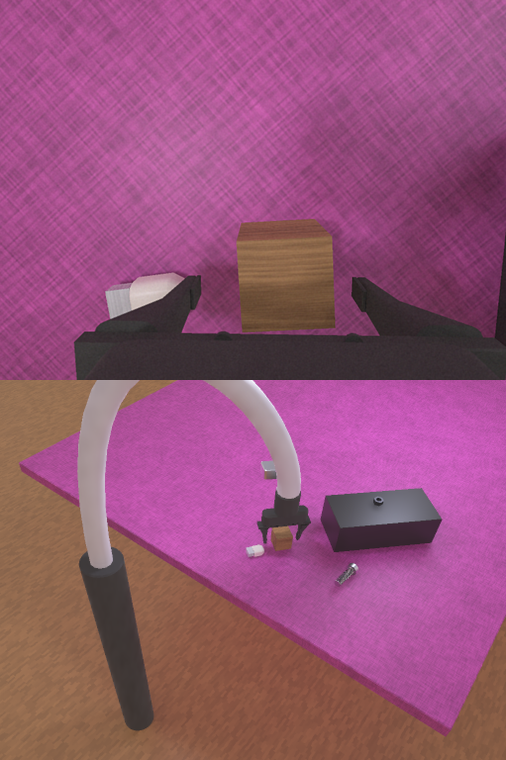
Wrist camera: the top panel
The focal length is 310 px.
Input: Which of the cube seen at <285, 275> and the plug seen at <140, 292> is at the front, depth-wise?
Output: cube
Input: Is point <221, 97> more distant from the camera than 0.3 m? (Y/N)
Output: N
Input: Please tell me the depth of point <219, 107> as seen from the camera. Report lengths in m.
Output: 0.151
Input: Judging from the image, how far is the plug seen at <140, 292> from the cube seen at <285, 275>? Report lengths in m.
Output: 0.071
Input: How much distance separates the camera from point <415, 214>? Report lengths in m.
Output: 0.155
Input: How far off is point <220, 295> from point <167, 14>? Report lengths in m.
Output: 0.141
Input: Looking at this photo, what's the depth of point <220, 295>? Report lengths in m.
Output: 0.160
